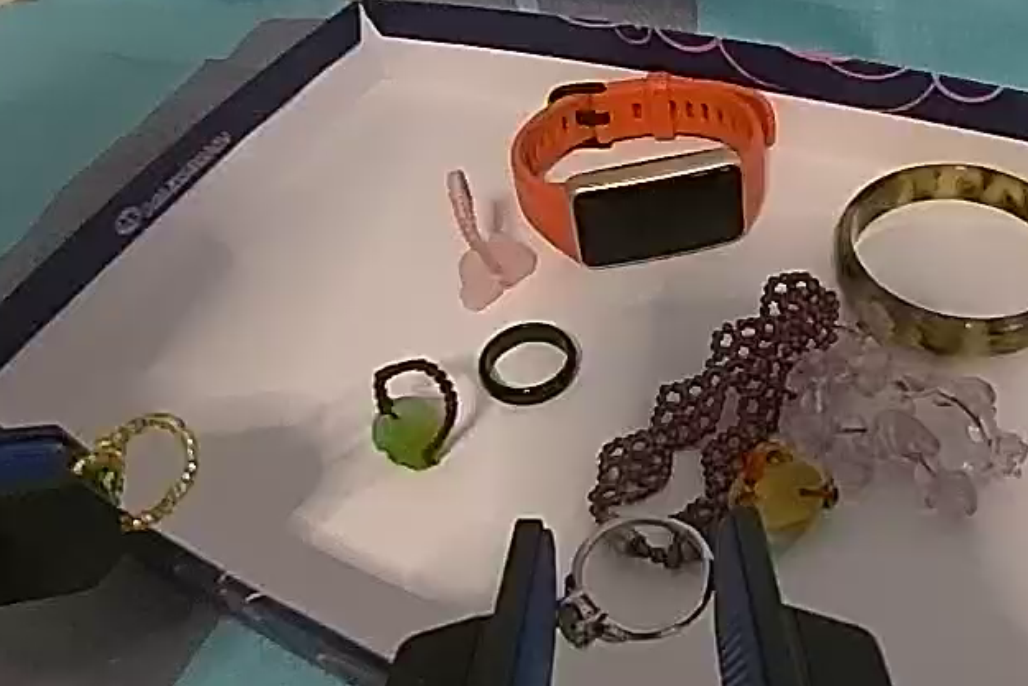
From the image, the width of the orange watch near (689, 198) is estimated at 6 centimetres.
